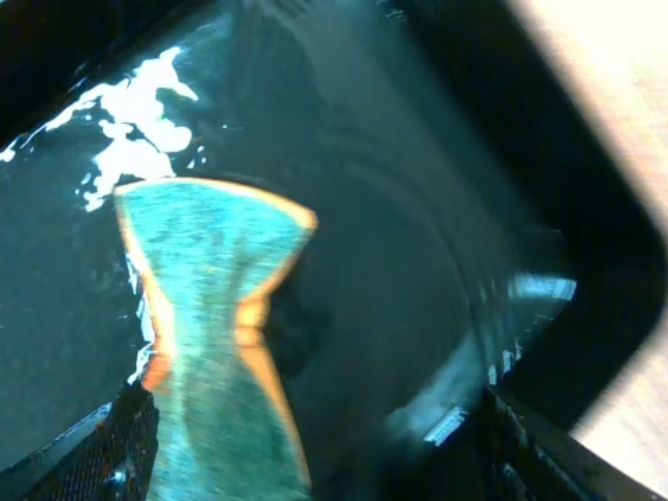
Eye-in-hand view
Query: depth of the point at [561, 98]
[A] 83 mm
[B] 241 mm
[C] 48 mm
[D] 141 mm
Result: [D] 141 mm
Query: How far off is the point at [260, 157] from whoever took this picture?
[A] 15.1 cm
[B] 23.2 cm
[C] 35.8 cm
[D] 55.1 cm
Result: [A] 15.1 cm
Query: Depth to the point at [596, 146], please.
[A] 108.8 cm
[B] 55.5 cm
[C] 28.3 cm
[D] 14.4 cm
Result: [D] 14.4 cm
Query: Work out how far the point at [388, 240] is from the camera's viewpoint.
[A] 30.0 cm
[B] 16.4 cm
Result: [B] 16.4 cm
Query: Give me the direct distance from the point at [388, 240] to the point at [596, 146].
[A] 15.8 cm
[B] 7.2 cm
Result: [B] 7.2 cm
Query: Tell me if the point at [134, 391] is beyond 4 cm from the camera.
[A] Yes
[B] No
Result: [A] Yes
